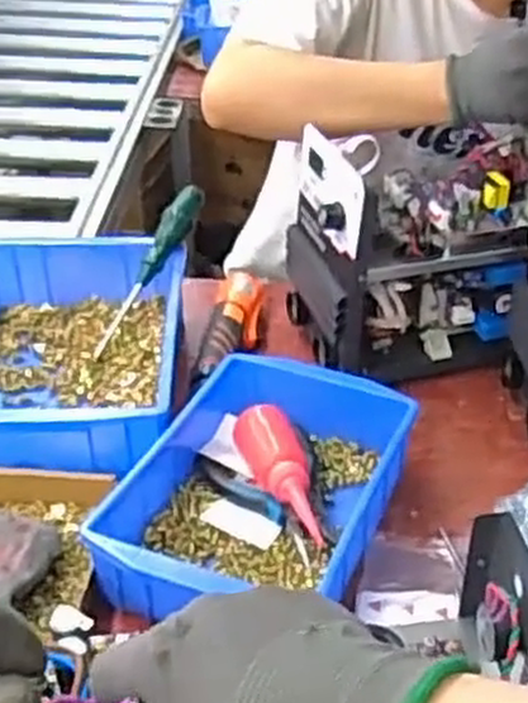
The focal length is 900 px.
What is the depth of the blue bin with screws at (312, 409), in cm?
71.3
